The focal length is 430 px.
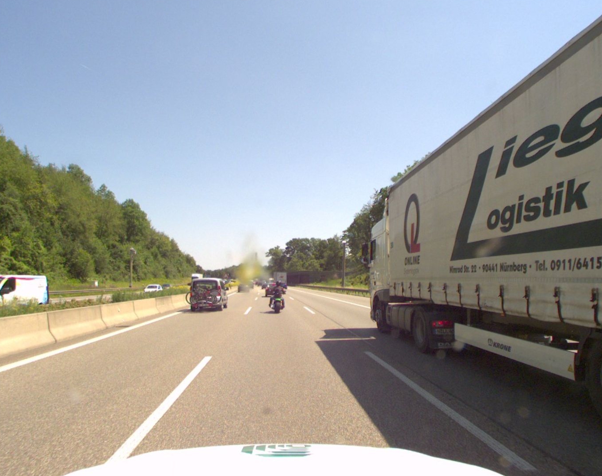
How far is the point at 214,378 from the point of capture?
662cm

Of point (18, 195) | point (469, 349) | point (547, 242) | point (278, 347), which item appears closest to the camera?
point (547, 242)

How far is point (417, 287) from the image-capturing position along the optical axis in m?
9.41

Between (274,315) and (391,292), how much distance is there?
385 inches

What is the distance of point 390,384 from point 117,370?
4.68 m

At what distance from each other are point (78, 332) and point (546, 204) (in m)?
12.0

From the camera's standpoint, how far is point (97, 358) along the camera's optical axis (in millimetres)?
8587

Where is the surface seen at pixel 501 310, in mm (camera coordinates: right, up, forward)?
(2756, -1008, 6047)

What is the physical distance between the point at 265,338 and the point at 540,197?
8035mm

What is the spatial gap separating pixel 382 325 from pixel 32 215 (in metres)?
73.4

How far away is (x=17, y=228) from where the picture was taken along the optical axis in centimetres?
6025

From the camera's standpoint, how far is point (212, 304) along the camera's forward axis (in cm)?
2167

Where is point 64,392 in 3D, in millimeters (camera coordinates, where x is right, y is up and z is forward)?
(-3348, -2157, 5664)

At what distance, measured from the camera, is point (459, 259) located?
744 cm

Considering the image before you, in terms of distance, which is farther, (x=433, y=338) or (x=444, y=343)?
(x=433, y=338)

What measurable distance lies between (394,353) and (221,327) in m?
7.35

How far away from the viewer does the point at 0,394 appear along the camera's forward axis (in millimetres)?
5521

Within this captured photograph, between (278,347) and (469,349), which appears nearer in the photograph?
(469,349)

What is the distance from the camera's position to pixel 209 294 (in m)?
21.4

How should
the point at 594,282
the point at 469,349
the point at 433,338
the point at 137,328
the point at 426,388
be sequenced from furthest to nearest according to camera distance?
the point at 137,328
the point at 433,338
the point at 469,349
the point at 426,388
the point at 594,282

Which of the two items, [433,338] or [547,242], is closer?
[547,242]

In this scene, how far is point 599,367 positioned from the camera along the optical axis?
433 centimetres

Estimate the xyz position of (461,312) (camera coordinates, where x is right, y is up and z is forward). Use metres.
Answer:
(2.89, -1.37, 7.89)
